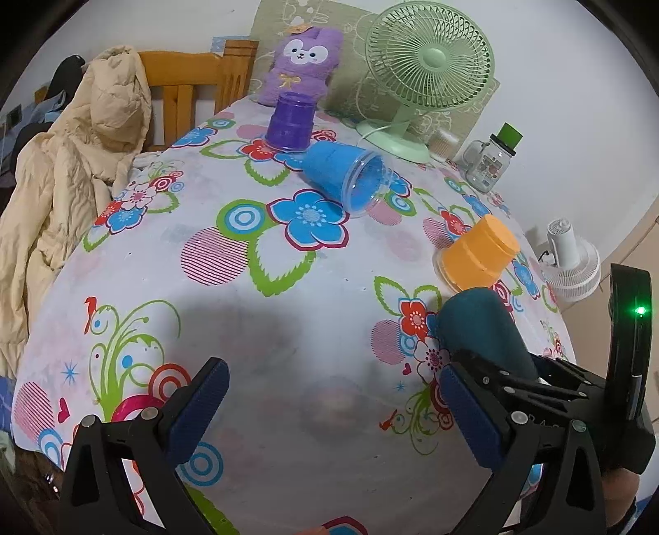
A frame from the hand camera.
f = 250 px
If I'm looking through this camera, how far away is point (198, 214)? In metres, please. Approx. 0.21 metres
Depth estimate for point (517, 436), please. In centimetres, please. Approx. 5 centimetres
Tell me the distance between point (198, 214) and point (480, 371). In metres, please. Approx. 0.26 metres
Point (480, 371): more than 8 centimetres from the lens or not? Yes
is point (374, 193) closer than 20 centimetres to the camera No
